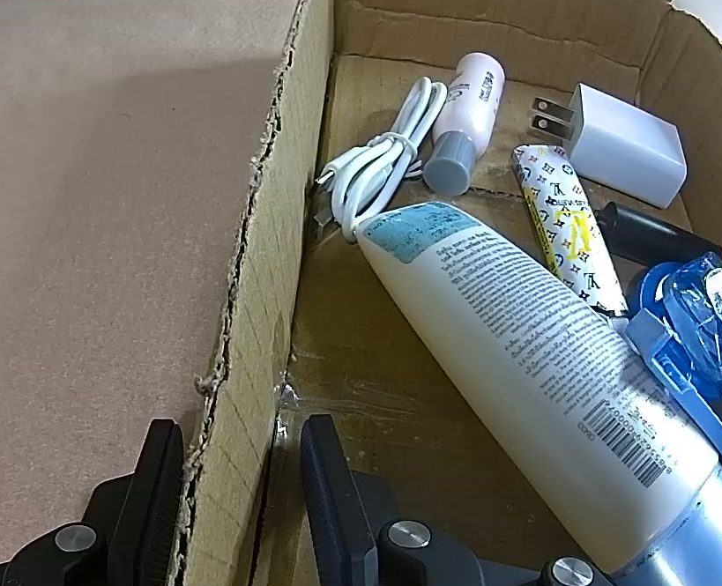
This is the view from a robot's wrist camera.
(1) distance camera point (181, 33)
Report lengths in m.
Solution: ~0.229 m.
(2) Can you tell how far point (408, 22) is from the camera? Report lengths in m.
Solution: ~0.215 m.
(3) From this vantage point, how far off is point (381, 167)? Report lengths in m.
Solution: ~0.162 m.
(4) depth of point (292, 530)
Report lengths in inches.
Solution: ~4.6 in.
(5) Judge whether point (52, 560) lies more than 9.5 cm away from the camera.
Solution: Nope.
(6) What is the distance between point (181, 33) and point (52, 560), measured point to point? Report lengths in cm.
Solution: ~23.9 cm.
